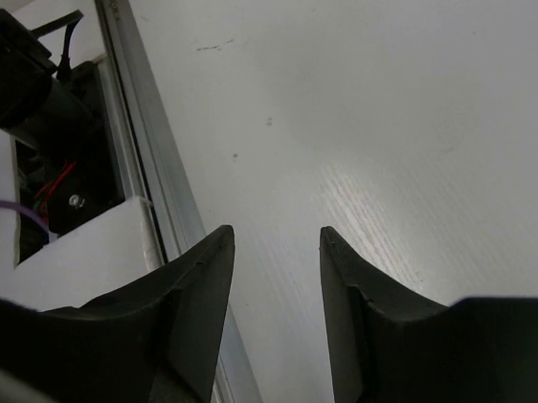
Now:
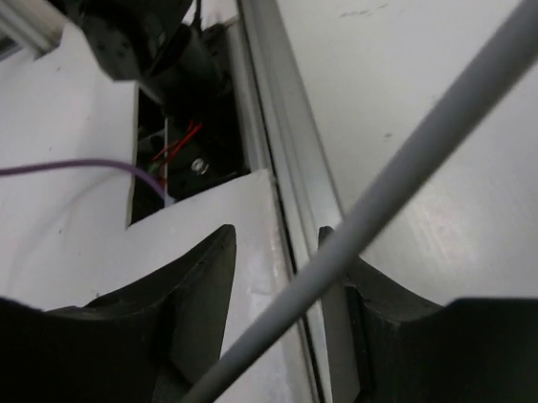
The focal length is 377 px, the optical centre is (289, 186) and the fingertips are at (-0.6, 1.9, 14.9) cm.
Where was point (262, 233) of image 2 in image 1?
[139, 253]
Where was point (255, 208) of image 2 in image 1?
[131, 233]
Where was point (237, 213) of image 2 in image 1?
[117, 240]
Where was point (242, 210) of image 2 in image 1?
[120, 236]
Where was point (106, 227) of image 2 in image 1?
out of view
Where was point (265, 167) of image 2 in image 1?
[137, 193]
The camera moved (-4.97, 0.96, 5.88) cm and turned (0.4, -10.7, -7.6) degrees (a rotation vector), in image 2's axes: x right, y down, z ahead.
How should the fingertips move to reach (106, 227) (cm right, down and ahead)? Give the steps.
In image 1: out of view, so can't triangulate
Depth by eye ≈ 31.4 cm
Right of the camera ≈ -15.4 cm
Down from the camera ≈ 3.4 cm
Offset = (right, down, depth) − fingertips = (-15.4, 3.4, 31.4) − (-0.6, 1.9, 14.9) = (-14.8, 1.5, 16.5) cm
Between the fingers? no
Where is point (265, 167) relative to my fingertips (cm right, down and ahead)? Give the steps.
In image 1: (137, 193)
Lens distortion: small
Corrected for the turn = (137, 193) rotated by (-0.4, 10.7, 7.6) degrees = (214, 181)
Disparity in x = 214 − 265 = -51 px
Pixels from centre = 214 − 289 = -75 px
Depth = (focal length × move right − pixels from centre × move ahead) ÷ disparity = (377 × (-4.97) − (-75) × 5.88) ÷ (-51) = (-1873.69 − (-441)) ÷ (-51) = -1432.69 ÷ (-51) = 28.1 cm
Right of the camera = (x − centre x) × depth ÷ focal length = (265 − 289) × 28.1 ÷ 377 = -1.8 cm
Down from the camera = (y − centre y) × depth ÷ focal length = (167 − 186) × 28.1 ÷ 377 = -1.4 cm
Offset = (right, down, depth) − fingertips = (-1.8, -1.4, 28.1) − (-0.6, 1.9, 14.9) = (-1.2, -3.3, 13.2) cm
Between the fingers? no
